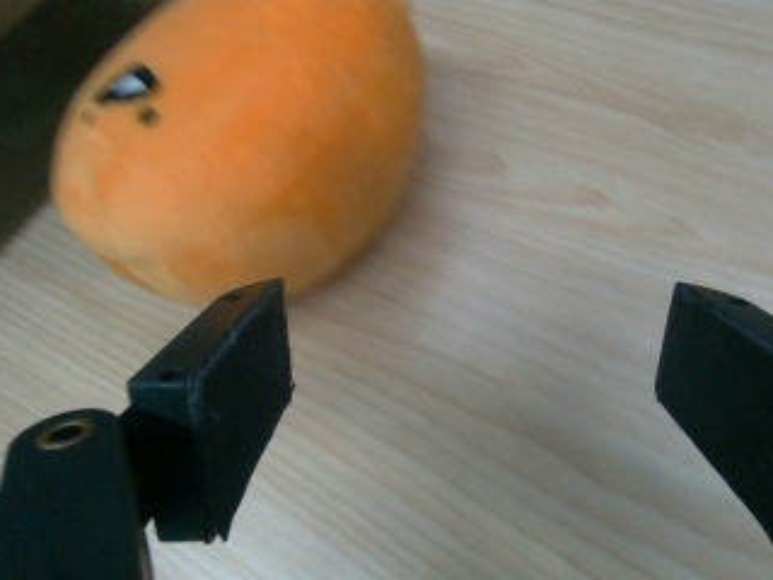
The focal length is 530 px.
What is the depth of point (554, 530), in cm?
18.0
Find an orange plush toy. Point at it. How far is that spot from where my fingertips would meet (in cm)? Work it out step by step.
Where the fingertips would meet: pixel (463, 320), depth ≈ 11.2 cm
Orange plush toy: pixel (240, 138), depth ≈ 16.5 cm
Ahead = object depth − fingertip depth = 16.5 − 11.2 = 5.3 cm
Right of the fingertips ≈ -6.6 cm
Down from the fingertips ≈ -5.4 cm
Straight-line distance = √(ahead² + right² + down²) = √(5.3² + (-6.6)² + (-5.4)²) = 10.0 cm
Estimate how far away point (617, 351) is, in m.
0.204
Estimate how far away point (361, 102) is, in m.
0.179
